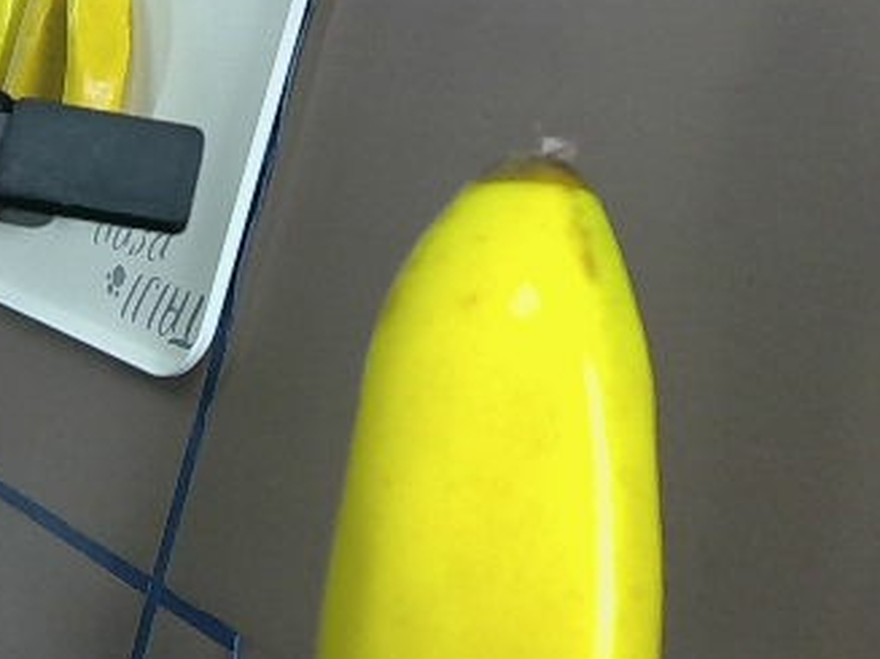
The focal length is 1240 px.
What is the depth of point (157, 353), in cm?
67.9
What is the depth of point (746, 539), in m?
0.421
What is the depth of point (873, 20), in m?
0.433
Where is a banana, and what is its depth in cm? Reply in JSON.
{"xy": [493, 598], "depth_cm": 12.3}
